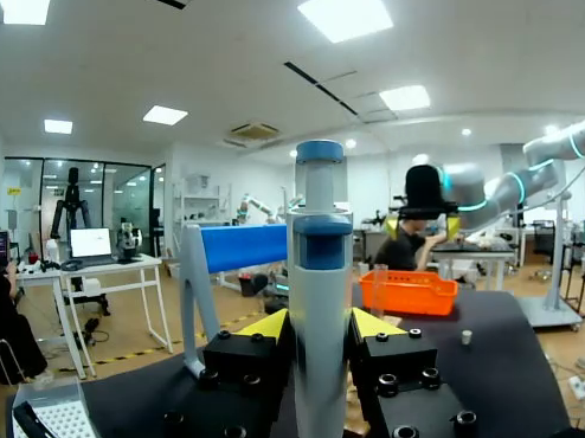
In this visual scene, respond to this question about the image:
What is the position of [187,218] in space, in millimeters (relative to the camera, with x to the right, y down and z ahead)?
(-2063, -8, 4648)

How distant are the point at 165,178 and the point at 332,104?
3572 millimetres

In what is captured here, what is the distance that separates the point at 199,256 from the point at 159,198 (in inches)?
232.93

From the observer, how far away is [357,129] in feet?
13.322

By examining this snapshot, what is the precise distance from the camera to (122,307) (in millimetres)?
2398

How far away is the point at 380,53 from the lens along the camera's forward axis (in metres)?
2.018

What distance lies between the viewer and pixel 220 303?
2.855 m

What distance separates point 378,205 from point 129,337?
528.8 cm

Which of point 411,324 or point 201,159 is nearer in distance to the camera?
point 411,324

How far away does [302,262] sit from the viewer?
0.082 m

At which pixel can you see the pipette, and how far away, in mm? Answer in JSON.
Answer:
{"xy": [319, 313], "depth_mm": 79}

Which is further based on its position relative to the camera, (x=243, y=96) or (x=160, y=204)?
(x=160, y=204)

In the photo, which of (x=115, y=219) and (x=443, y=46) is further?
(x=115, y=219)

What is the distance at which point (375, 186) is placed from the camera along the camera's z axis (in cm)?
553.7

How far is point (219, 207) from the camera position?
5228 millimetres

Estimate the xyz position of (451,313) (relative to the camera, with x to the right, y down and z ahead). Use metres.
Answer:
(0.441, 0.270, 0.569)

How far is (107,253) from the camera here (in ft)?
5.066

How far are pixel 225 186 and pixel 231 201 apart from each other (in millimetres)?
367
